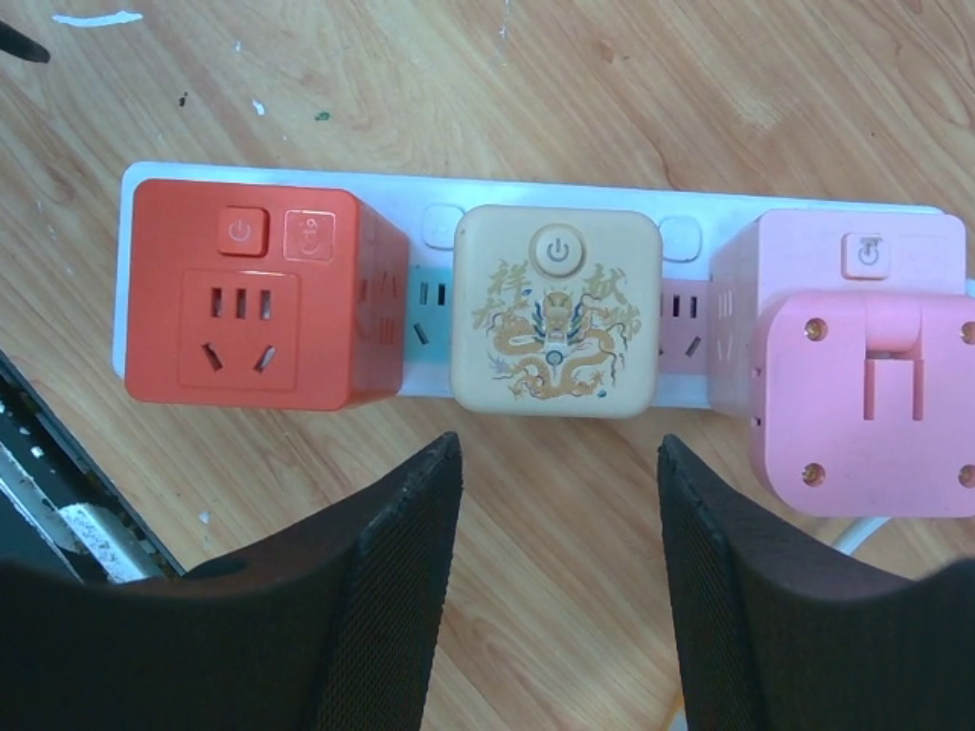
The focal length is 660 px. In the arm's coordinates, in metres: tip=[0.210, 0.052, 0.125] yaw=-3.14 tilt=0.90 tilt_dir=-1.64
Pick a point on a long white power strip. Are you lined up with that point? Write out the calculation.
Long white power strip: at (422, 204)
Spot straight below the gripper: (547, 419)
Gap right in the picture: about -0.045 m
Gap up in the picture: about 0.077 m
Picture right, in the arm's axes = (cos(yaw), sin(yaw)) = (cos(-3.14), sin(-3.14)) = (-1.000, -0.002)
Picture up, in the arm's axes = (-sin(yaw), cos(yaw)) = (0.002, -1.000)
Move = gap right * picture right + gap up * picture up = -0.045 * (-1.000, -0.002) + 0.077 * (0.002, -1.000) = (0.045, -0.077) m
Target = tip + move = (0.210, 0.052) + (0.045, -0.077) = (0.255, -0.025) m
Distance to move = sqrt(0.045^2 + (-0.077)^2) = 0.089 m
Lined up (within 0.02 m)? 0.089 >= 0.02, so no
